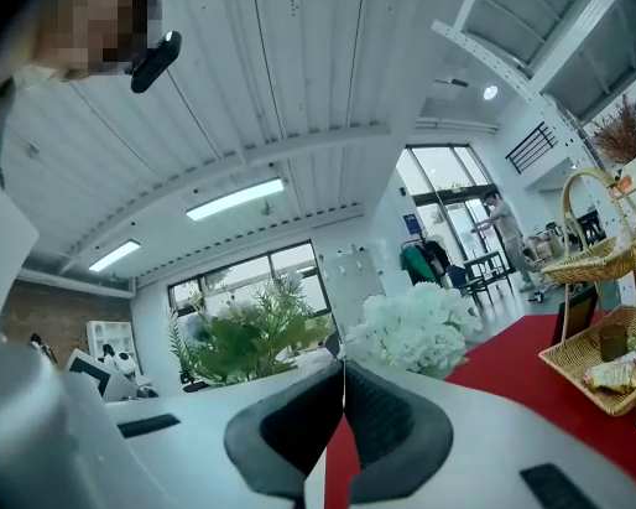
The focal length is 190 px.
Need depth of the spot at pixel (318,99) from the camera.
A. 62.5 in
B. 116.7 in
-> A
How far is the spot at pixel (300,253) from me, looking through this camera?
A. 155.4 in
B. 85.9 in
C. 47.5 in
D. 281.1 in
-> A
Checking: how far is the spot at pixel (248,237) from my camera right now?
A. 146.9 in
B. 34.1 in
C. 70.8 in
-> A
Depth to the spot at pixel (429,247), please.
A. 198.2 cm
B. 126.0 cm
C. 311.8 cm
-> C
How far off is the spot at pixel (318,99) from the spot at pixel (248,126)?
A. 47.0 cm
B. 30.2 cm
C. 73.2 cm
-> C
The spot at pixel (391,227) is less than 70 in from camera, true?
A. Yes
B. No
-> B
